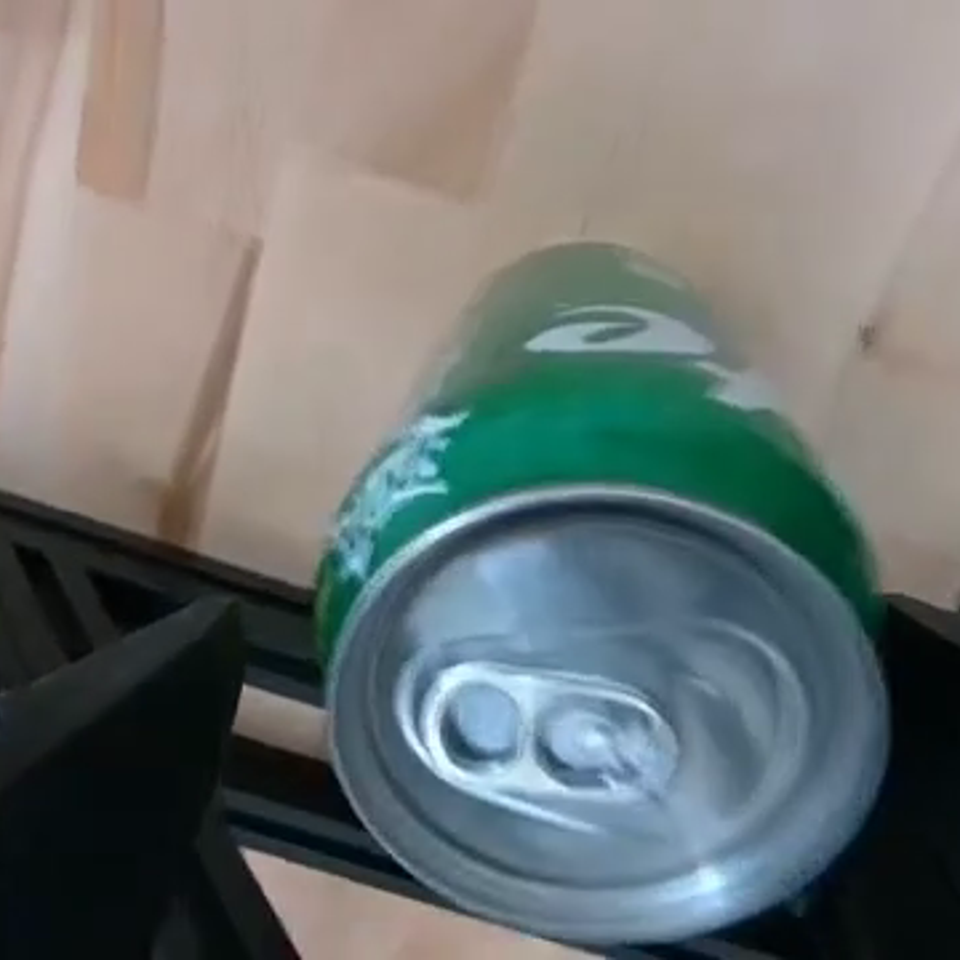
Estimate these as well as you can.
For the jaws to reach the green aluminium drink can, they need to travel 0.1 cm to the right, 2.4 cm up and 2.4 cm back.
